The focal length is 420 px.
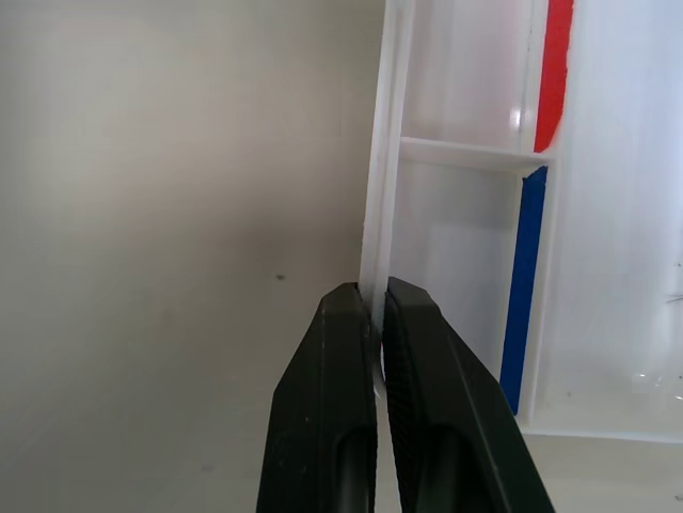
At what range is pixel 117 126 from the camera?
0.108 metres

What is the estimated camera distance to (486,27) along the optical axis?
109mm

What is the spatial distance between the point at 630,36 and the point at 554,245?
0.058m

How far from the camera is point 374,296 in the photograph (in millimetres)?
85

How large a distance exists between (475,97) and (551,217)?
37mm

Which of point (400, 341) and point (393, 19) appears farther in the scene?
point (393, 19)

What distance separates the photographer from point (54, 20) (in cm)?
10.6

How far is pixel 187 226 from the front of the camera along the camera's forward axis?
109mm

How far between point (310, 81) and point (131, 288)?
7.0 cm

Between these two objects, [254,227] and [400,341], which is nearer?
[400,341]

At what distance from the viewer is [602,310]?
0.358 ft

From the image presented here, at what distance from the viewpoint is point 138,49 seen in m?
0.108

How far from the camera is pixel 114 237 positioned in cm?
10.8

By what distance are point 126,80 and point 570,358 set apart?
13.6 centimetres

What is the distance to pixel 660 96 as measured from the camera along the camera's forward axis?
0.109 metres

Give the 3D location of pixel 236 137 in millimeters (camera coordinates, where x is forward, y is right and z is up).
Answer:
(109, -26, 31)

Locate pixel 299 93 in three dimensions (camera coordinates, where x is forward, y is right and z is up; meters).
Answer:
(0.109, -0.009, 0.042)

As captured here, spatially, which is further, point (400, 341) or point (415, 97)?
point (415, 97)

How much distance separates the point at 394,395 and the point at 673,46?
0.116m

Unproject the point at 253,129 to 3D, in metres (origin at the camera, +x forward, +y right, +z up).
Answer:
(0.109, -0.021, 0.033)

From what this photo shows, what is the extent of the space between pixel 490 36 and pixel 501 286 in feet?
0.214
